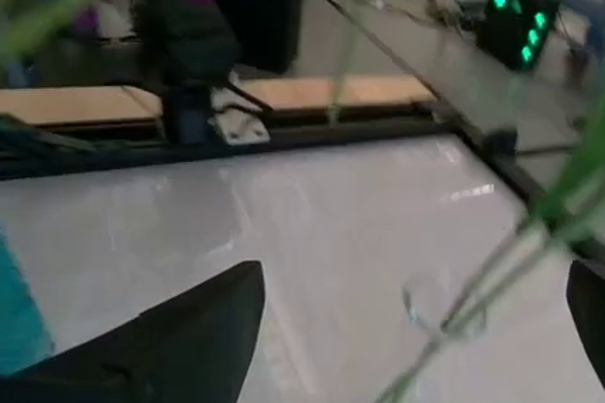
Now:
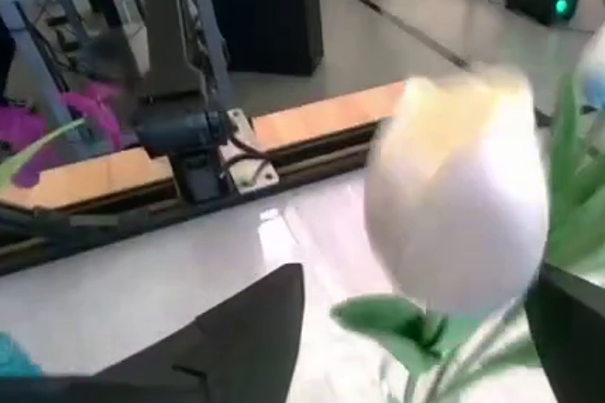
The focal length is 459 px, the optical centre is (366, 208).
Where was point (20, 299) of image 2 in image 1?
out of view
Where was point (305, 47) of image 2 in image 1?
[284, 44]
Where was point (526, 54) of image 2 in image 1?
[490, 91]
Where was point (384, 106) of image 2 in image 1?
[373, 93]
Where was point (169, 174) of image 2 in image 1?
[154, 113]
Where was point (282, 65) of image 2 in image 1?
[254, 58]
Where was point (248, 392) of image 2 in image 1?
on the gripper
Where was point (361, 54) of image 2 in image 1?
[334, 62]
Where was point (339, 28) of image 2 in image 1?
[315, 34]
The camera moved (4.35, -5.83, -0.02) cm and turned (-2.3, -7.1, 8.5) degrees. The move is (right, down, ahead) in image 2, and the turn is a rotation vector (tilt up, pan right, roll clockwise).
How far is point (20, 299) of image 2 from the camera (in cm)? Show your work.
Same point in image 1: out of view, so can't triangulate
Depth ≈ 46.8 cm
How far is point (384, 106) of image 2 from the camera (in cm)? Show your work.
Same point in image 1: (373, 93)
Lens distortion: small
Without the rotation = (373, 93) rotated by (2.3, 7.1, -8.5) degrees = (412, 68)
Shift in y = 68 - 106 = -38 px
Pixels from centre = 68 - 208 = -140 px
Depth = (focal length * move down - pixels from centre * move ahead) / shift = (459 * (-5.83) - (-140) * (-0.02)) / (-38) = (-2675.97 - 2.8) / (-38) = -2678.77 / (-38) = 70.5 cm
